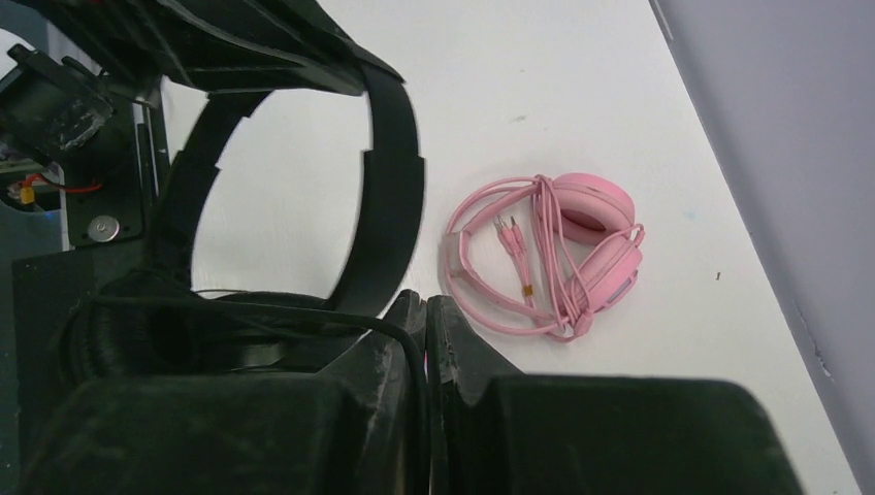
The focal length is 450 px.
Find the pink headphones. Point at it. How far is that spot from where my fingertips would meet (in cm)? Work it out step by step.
Where the fingertips would meet: pixel (426, 300), depth ≈ 14.9 cm
Pink headphones: pixel (581, 206), depth ≈ 46.4 cm
Forward = object depth - fingertip depth = 46.4 - 14.9 = 31.5 cm
Right of the fingertips ≈ 15.6 cm
Down from the fingertips ≈ -5.9 cm
Straight-line distance = √(forward² + right² + down²) = √(31.5² + 15.6² + (-5.9)²) = 35.6 cm
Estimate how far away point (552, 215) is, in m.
0.48
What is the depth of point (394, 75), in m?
0.17
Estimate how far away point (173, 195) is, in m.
0.24
